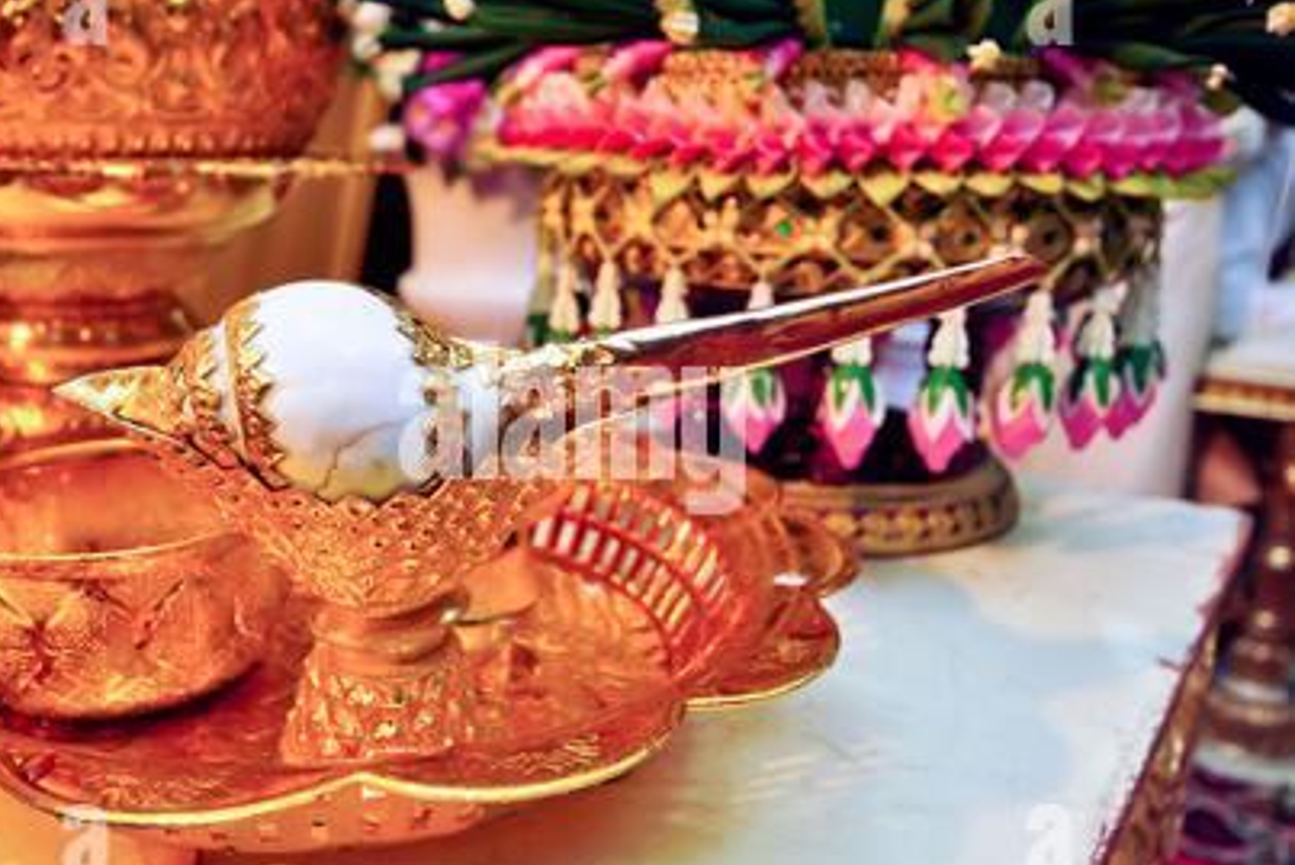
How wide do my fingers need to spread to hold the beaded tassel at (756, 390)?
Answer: around 0.024m
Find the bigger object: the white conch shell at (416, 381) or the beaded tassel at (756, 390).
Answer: the white conch shell
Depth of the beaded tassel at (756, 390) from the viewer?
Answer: around 0.740m
